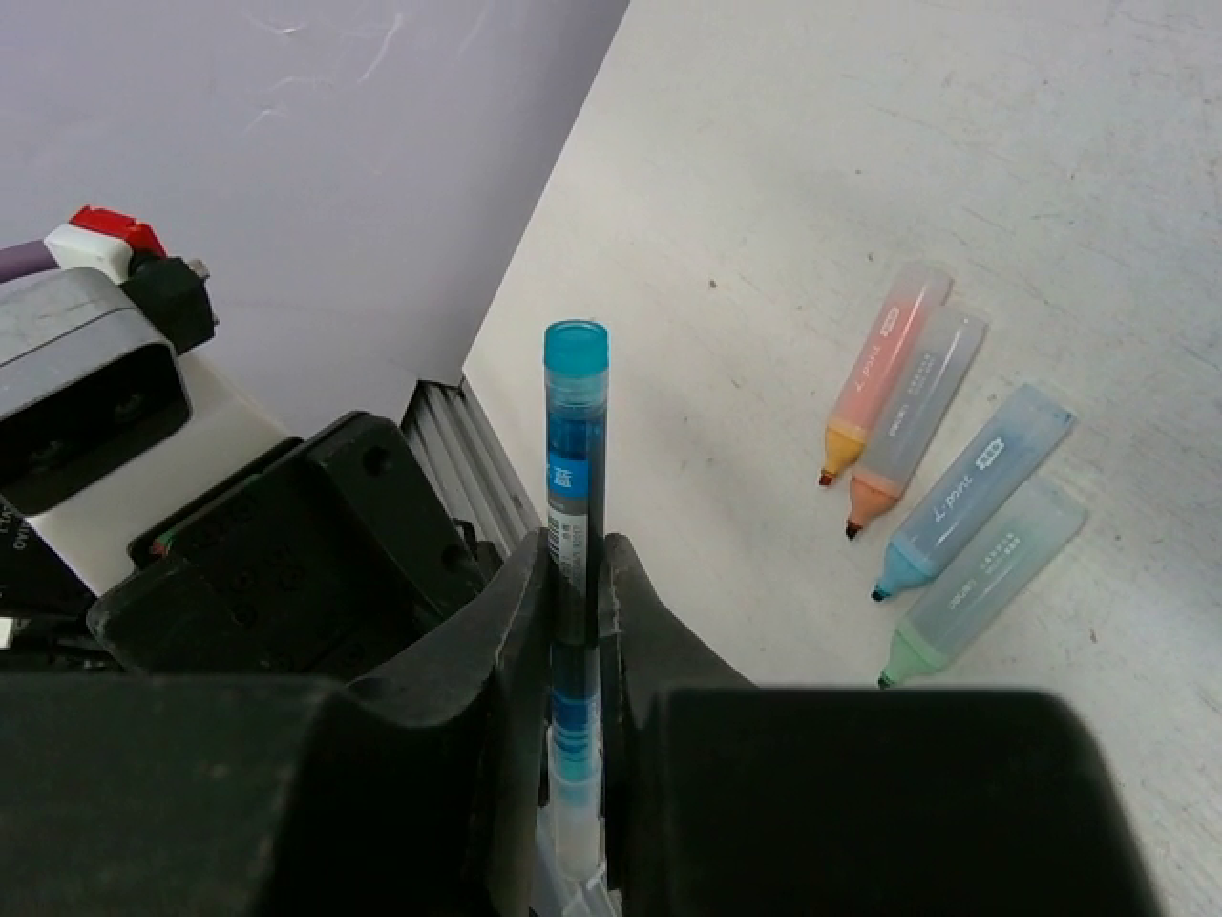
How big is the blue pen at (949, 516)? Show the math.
Physical size ≈ 10.0 cm
Endpoints: (878, 600), (1050, 400)
Size in pixels = sqrt((1050 - 878)^2 + (600 - 400)^2) = 264 px
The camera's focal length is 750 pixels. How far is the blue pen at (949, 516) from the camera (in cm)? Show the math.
Depth = focal length * physical size / size in pixels = 750 * 10.0 / 264 = 28.4 cm
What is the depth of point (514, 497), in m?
0.58
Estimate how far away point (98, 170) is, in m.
0.53
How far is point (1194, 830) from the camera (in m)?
0.22
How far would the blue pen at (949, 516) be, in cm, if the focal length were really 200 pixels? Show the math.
Depth = focal length * physical size / size in pixels = 200 * 10.0 / 264 = 7.6 cm
